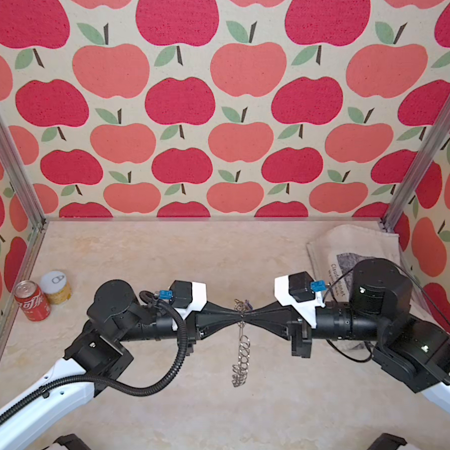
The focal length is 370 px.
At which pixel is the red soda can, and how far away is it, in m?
(34, 303), 0.931 m
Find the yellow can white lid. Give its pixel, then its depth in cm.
(54, 284), 101.2 cm
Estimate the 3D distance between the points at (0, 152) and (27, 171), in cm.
10.3
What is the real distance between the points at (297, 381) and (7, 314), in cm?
82.6
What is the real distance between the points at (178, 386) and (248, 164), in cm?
67.7
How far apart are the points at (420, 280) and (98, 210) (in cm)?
105.4
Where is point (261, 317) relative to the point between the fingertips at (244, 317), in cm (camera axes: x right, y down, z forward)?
2.3, -0.4, -2.5
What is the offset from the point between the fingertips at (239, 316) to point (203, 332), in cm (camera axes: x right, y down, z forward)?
-5.7, 2.8, 0.8
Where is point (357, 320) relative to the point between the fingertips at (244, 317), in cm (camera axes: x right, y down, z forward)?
15.1, -0.7, -6.6
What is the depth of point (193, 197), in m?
1.23
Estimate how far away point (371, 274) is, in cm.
47.9
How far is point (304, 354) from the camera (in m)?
0.55
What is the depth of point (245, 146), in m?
1.08
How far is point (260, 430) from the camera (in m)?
0.82
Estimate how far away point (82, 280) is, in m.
1.09
